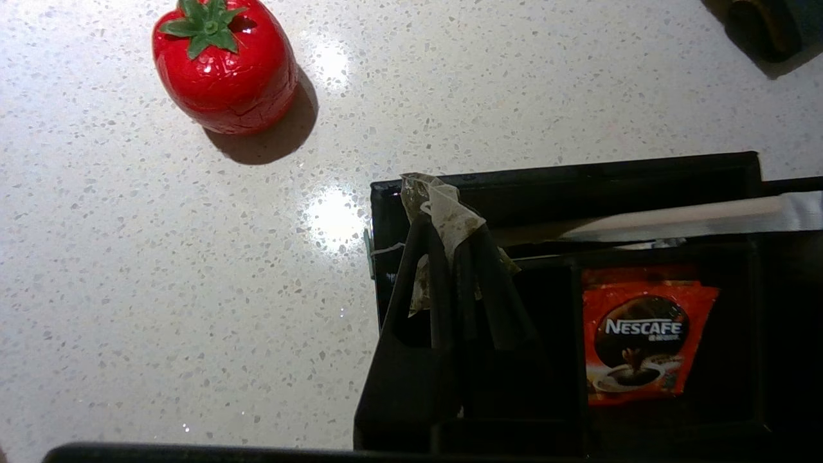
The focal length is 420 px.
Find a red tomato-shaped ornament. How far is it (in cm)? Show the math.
Location: (224, 56)
Endpoints: (156, 67), (296, 67)
Size in pixels = 296 - 156 = 140 px
True size ≈ 7.2 cm
Distance from the camera = focal length · true size / size in pixels = 420 · 7.2 / 140 = 21.6 cm
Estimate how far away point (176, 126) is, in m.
0.273
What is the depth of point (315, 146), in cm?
26.9
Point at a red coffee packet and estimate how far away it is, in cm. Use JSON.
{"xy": [644, 316], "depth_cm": 19.5}
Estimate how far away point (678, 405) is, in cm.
19.6
